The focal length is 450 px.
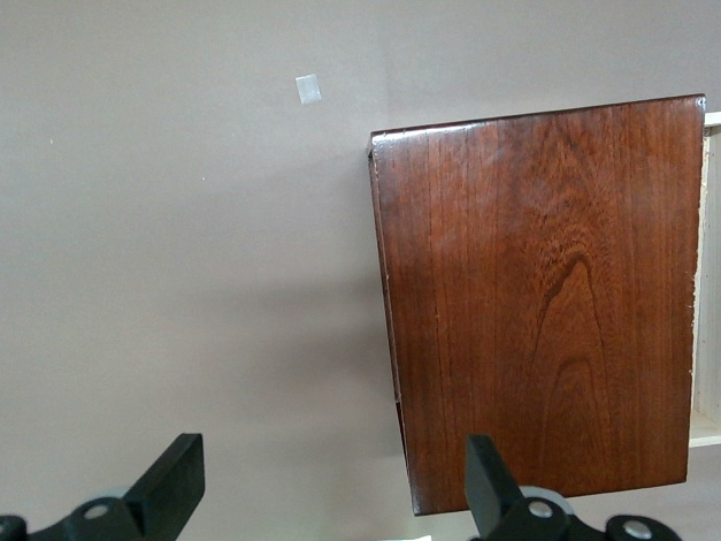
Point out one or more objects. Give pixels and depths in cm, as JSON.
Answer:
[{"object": "box", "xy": [544, 295], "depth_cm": 36.4}]

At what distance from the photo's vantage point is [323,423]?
61.7 cm

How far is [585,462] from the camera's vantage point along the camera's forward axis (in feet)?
1.31

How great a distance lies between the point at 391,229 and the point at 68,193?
0.44 meters

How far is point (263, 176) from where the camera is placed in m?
0.55

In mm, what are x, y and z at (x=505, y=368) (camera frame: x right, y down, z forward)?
(124, 84, 377)

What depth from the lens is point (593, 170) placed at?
0.34 meters

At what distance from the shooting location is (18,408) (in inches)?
23.84

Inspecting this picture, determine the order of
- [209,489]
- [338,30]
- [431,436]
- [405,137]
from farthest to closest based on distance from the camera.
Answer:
[209,489], [338,30], [431,436], [405,137]

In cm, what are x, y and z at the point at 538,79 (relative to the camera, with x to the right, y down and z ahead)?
(21.2, -22.7, 52.9)

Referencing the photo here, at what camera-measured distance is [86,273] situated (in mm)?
569

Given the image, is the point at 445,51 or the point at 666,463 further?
the point at 445,51

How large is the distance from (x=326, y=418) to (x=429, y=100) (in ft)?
1.43

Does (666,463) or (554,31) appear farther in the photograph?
(554,31)

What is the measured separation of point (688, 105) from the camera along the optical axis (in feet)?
1.10

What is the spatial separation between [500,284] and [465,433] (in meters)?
0.14

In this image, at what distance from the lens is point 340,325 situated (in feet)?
1.93

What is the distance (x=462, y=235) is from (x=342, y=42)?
305 millimetres
